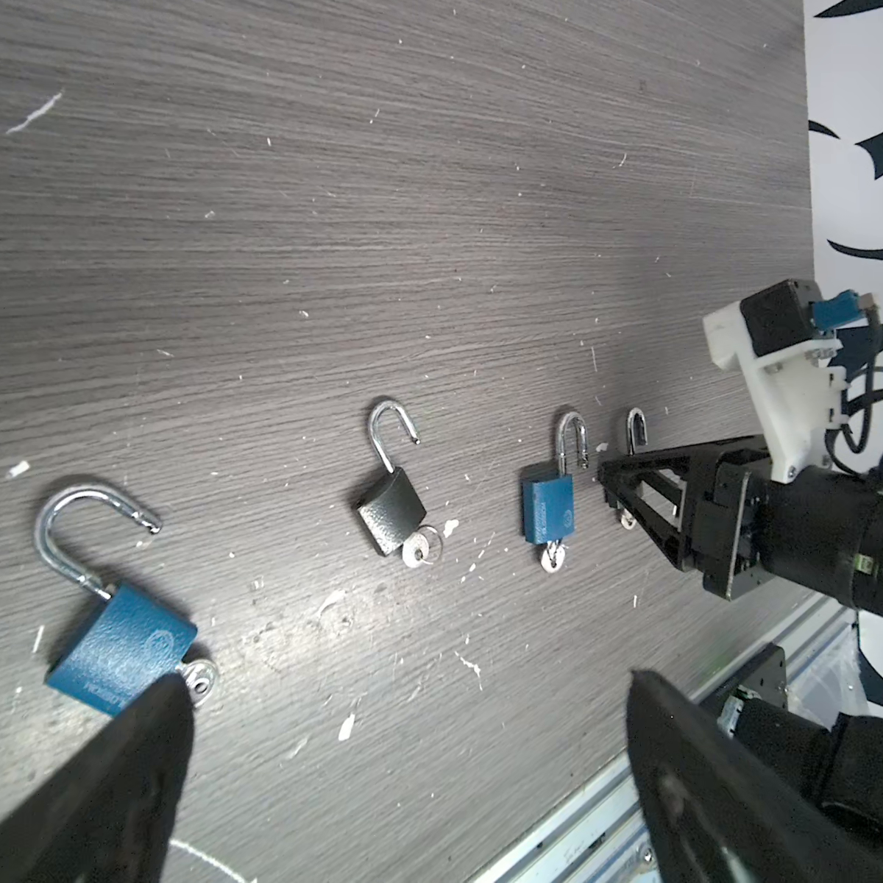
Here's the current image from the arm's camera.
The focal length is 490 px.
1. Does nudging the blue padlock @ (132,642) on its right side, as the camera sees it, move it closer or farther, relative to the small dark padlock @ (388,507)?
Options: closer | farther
farther
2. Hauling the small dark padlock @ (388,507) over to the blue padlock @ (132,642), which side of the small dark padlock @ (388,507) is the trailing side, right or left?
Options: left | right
right
